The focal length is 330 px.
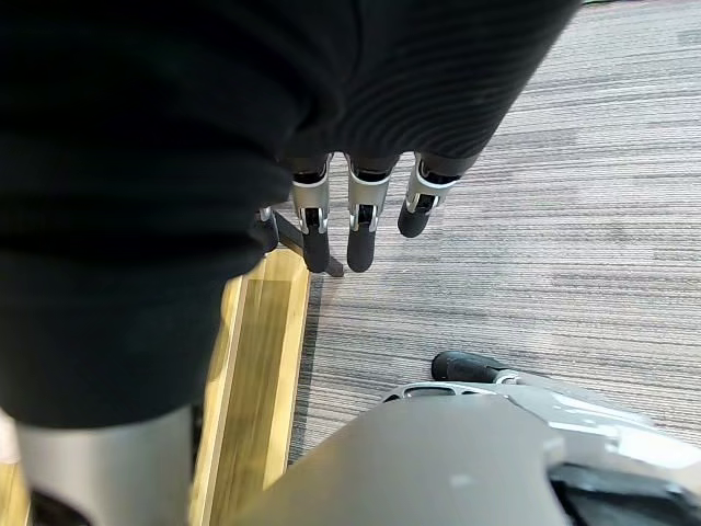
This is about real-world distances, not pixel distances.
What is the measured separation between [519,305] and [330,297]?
0.31 metres

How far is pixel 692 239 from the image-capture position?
0.45 meters

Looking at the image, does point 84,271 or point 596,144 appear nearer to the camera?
point 84,271

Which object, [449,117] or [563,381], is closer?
[449,117]

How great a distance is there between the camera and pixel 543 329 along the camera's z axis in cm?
48.8

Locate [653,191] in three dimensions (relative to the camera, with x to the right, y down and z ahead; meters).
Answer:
(0.454, -0.121, 0.472)

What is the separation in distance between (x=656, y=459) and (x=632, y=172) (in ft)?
1.76

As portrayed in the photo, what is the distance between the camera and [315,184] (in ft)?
0.39

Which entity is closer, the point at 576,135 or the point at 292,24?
the point at 292,24

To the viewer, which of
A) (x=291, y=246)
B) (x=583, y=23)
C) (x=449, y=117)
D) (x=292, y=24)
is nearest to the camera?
(x=292, y=24)

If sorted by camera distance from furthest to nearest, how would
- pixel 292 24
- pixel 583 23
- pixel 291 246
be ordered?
pixel 583 23 → pixel 291 246 → pixel 292 24

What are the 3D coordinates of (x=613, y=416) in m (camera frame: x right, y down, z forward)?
(0.203, 0.106, 0.242)

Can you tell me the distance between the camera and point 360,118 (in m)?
0.07

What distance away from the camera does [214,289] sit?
0.05 meters

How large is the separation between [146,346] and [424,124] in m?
0.07

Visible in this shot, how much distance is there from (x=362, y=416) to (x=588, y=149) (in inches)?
24.22

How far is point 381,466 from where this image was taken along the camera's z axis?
6.4cm

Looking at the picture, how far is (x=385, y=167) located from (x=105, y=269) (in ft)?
0.32

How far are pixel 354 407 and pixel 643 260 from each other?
1.583 feet

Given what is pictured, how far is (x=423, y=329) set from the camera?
0.55 metres

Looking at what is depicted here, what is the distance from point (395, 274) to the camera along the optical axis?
0.58 metres

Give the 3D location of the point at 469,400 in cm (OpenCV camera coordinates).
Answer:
(3.7, 3.6, 9.4)

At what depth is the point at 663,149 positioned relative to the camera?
476mm
